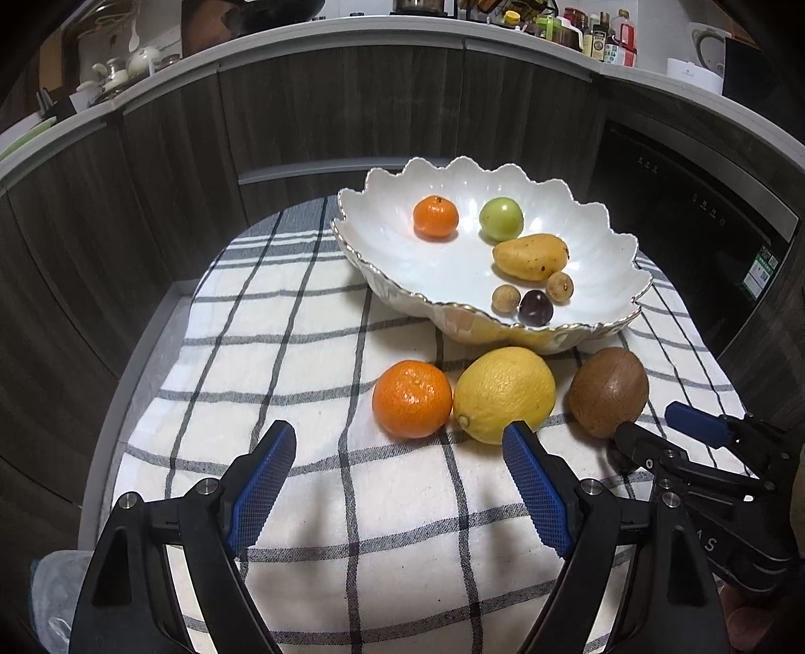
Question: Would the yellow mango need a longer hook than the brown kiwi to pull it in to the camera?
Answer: yes

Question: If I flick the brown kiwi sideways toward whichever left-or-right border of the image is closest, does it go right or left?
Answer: right

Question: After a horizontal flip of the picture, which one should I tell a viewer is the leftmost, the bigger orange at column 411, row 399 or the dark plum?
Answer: the dark plum

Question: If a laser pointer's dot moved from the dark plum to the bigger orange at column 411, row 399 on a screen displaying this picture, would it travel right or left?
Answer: left

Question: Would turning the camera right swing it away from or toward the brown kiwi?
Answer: toward

